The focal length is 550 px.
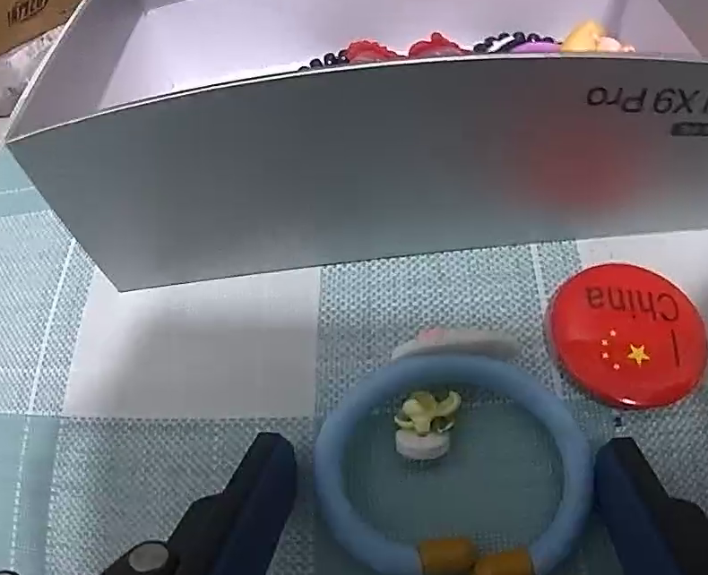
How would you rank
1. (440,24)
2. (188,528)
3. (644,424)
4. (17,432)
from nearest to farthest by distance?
1. (188,528)
2. (644,424)
3. (17,432)
4. (440,24)

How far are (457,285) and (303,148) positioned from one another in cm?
5.5

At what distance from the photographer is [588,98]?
10.0cm

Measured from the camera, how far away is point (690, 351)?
0.375 feet

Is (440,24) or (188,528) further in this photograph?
(440,24)

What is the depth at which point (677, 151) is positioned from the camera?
0.112m

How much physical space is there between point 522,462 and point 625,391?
0.028 meters

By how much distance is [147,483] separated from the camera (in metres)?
0.123

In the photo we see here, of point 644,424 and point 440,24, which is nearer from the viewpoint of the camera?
point 644,424

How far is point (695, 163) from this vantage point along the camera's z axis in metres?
0.115

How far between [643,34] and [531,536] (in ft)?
0.539

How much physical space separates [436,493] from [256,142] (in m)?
0.083

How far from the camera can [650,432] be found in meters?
0.113

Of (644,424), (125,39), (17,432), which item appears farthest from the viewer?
(125,39)

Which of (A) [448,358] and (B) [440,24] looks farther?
(B) [440,24]

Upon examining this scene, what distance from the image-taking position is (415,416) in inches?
4.54

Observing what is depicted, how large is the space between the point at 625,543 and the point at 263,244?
0.107m

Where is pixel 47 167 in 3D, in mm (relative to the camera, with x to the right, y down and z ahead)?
(-70, -27, 109)

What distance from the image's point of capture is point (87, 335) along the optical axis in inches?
5.80

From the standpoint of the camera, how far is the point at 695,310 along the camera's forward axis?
122 mm

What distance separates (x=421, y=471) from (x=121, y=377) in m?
0.083

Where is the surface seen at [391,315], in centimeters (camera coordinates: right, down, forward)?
(0.9, 0.7, 13.9)

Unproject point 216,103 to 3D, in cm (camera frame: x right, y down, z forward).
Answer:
(-2.7, -3.5, 10.0)
